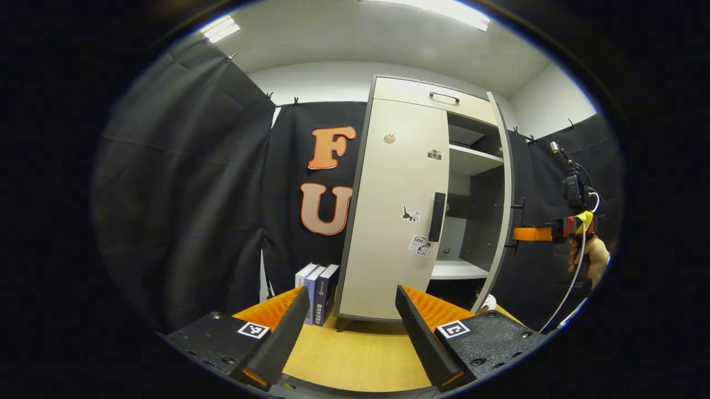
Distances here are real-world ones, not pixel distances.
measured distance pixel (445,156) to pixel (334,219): 73 centimetres
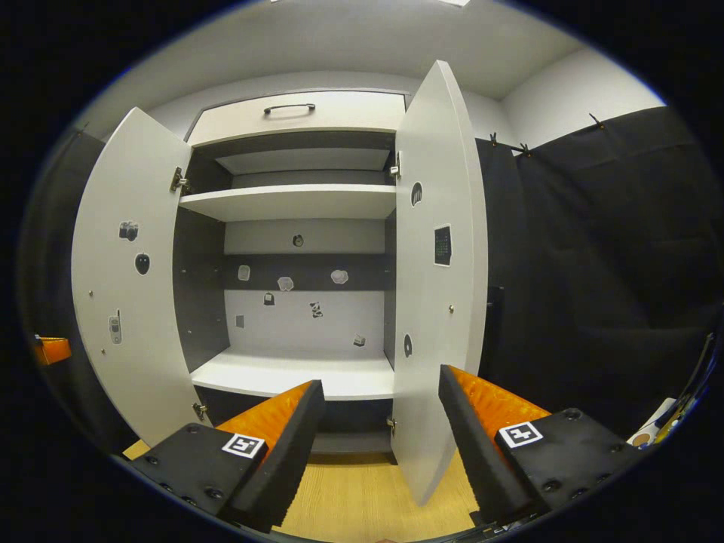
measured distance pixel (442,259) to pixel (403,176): 23 centimetres
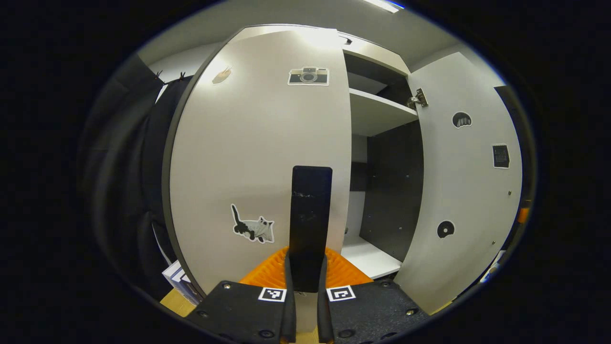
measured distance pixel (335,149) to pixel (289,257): 12 centimetres
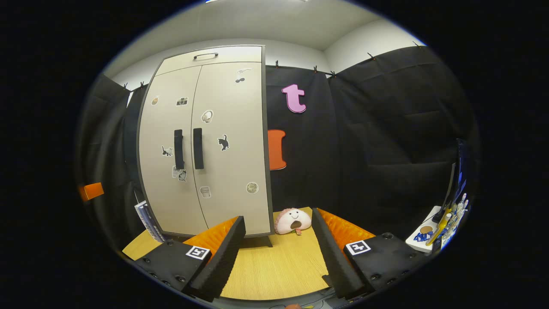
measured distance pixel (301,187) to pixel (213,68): 117 centimetres
